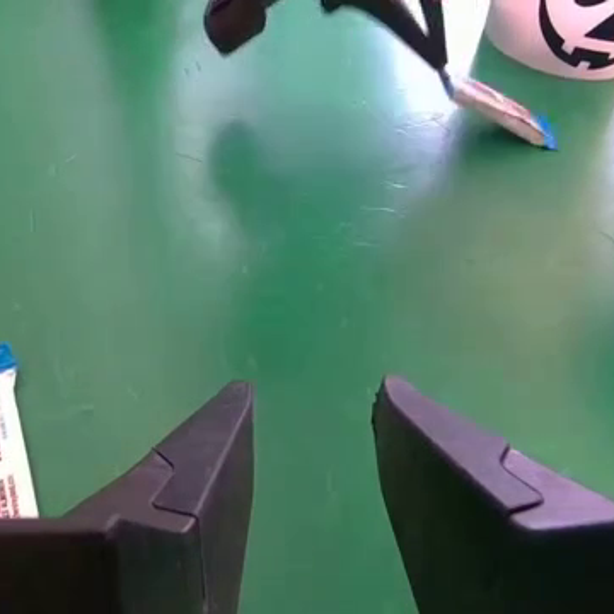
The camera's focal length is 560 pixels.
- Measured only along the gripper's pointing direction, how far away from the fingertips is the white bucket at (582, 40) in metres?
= 0.302
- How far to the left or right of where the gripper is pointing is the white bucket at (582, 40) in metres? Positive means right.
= 0.194
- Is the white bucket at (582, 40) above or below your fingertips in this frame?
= above
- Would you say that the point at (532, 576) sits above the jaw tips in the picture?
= no
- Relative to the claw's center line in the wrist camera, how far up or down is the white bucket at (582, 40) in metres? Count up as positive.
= 0.094
